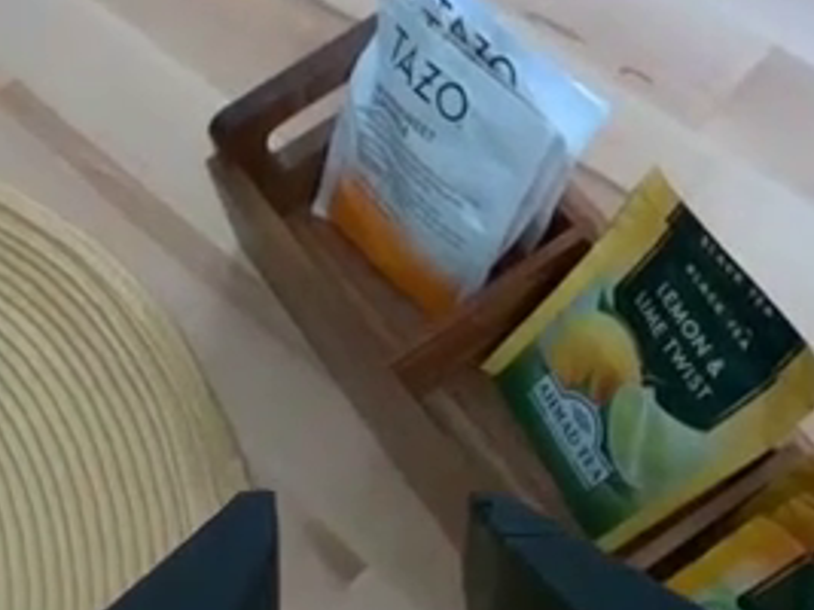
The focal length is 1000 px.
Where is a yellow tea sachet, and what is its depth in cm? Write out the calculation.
Location: (656, 370)
Edge pixels: (563, 284), (729, 474)
Size in the image = sqrt((729 - 563)^2 + (474 - 284)^2) = 252 px
True size: about 6.4 cm
Distance = focal length * true size / size in the image = 1000 * 6.4 / 252 = 25.4 cm
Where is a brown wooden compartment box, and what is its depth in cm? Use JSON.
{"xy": [400, 361], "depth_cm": 26.5}
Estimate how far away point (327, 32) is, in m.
0.358
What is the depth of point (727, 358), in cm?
22.8
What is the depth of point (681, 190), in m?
0.316
